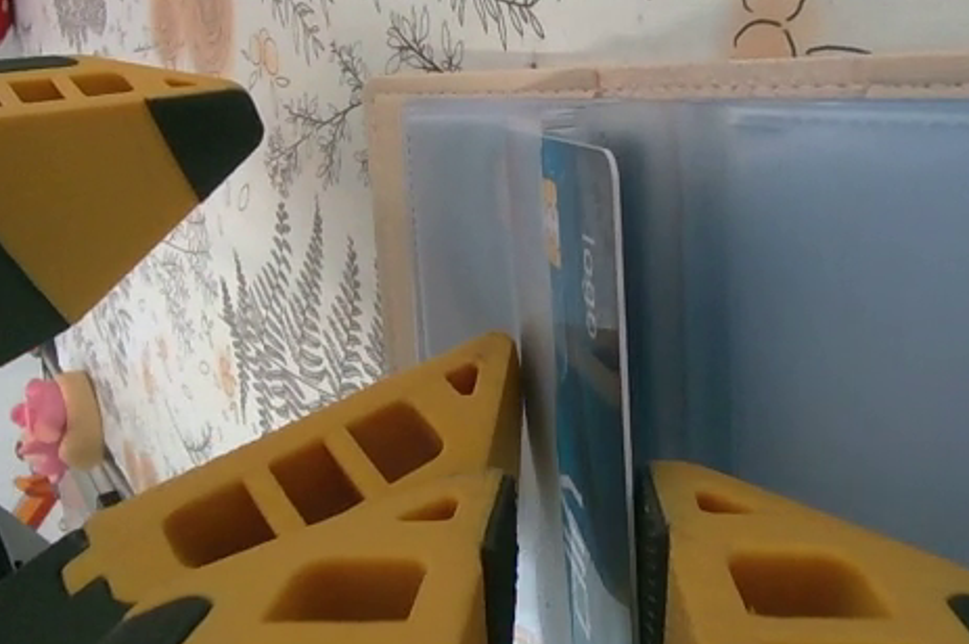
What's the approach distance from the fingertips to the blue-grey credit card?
2.5cm

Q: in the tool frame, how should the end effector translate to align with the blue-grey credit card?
0.1cm right and 2.9cm up

